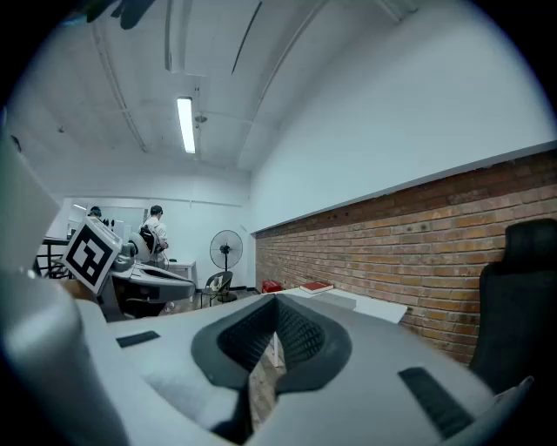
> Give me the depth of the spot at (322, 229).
1.20 m
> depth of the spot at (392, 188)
0.57 m
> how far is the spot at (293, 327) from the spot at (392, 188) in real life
0.82 m
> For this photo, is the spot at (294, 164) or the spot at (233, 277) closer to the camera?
the spot at (294, 164)
